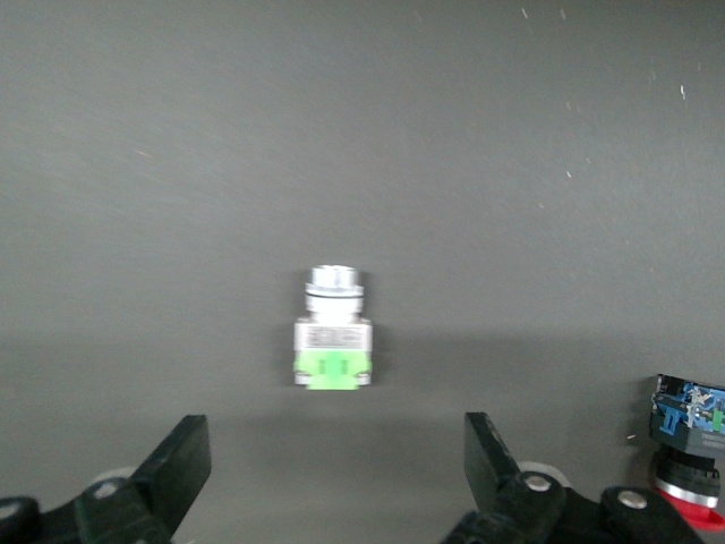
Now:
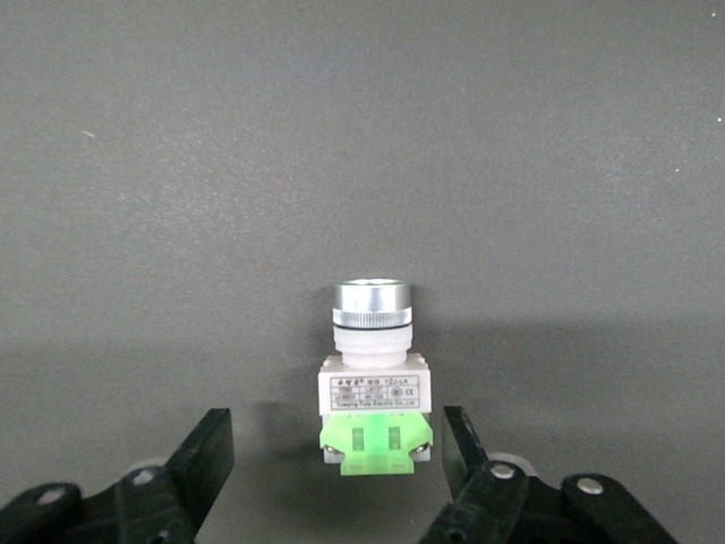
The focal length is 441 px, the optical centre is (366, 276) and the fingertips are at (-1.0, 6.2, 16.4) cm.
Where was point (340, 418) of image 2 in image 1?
[310, 353]
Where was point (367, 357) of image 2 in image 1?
[329, 315]
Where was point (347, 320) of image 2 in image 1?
[317, 291]
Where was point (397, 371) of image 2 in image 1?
[349, 325]
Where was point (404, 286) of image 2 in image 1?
[358, 272]
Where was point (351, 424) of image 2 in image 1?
[318, 357]
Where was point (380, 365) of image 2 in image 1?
[337, 321]
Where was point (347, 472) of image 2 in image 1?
[313, 387]
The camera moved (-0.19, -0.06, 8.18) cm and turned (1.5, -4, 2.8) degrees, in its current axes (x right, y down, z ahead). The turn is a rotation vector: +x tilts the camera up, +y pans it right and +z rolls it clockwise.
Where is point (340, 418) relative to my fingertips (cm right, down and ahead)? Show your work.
In image 1: (310, 353)
Lens distortion: small
With the camera's turn undone = (310, 353) rotated by (-1.5, 4, -2.8) degrees = (345, 366)
Parallax in y = 366 - 418 = -52 px
Pixels from centre = 366 - 276 = 90 px
Depth = (focal length × move down - pixels from centre × move ahead) / parallax = (441 × (-0.06) - 90 × 8.18) / (-52) = (-26.46 - 736.2) / (-52) = -762.66 / (-52) = 14.7 cm
Right of the camera = (x - centre x) × depth / focal length = (340 - 366) × 14.7 / 441 = -0.9 cm
Down from the camera = (y - centre y) × depth / focal length = (418 - 276) × 14.7 / 441 = 4.7 cm
Offset = (right, down, depth) - fingertips = (-0.9, 4.7, 14.7) - (-1.0, 6.2, 16.4) = (0.1, -1.5, -1.7) cm
Between the fingers? maybe
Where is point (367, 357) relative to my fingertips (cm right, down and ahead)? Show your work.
In image 1: (329, 315)
Lens distortion: small
With the camera's turn undone = (329, 315) rotated by (-1.5, 4, -2.8) degrees = (362, 328)
Parallax in y = 328 - 357 = -29 px
Pixels from centre = 328 - 276 = 52 px
Depth = (focal length × move down - pixels from centre × move ahead) / parallax = (441 × (-0.06) - 52 × 8.18) / (-29) = (-26.46 - 425.36) / (-29) = -451.82 / (-29) = 15.6 cm
Right of the camera = (x - centre x) × depth / focal length = (367 - 366) × 15.6 / 441 = 0.0 cm
Down from the camera = (y - centre y) × depth / focal length = (357 - 276) × 15.6 / 441 = 2.9 cm
Offset = (right, down, depth) - fingertips = (0.0, 2.9, 15.6) - (-1.0, 6.2, 16.4) = (1.0, -3.3, -0.8) cm
Between the fingers? no
